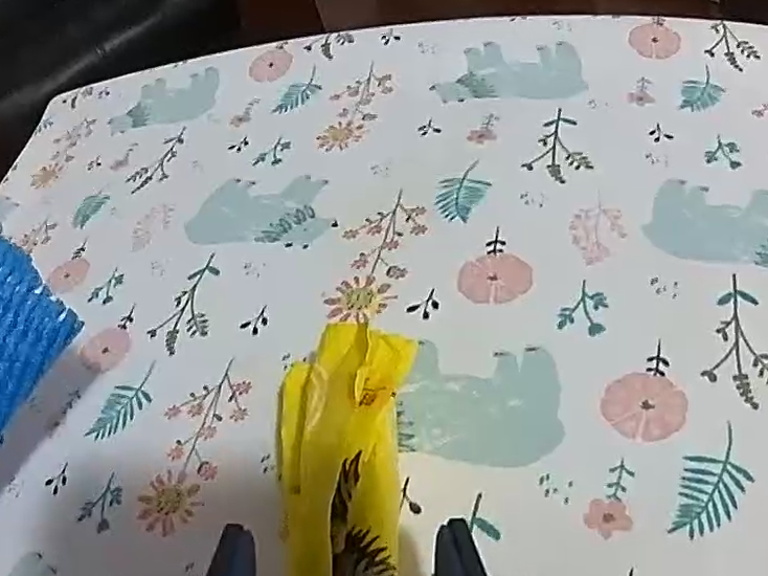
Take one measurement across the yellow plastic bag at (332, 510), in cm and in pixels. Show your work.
Actual size ≈ 2.5 cm
Endpoints: (284, 508), (398, 515)
Size in the image = √((398 − 284)² + (515 − 508)²) = 114 px
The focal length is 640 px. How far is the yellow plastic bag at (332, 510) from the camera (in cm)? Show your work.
Depth = focal length × actual size / size in the image = 640 × 2.5 / 114 = 14.0 cm
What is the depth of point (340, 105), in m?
0.269
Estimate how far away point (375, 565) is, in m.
0.130
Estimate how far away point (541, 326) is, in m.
0.178
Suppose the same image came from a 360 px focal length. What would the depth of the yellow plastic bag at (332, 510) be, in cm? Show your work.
Depth = focal length × actual size / size in the image = 360 × 2.5 / 114 = 7.9 cm
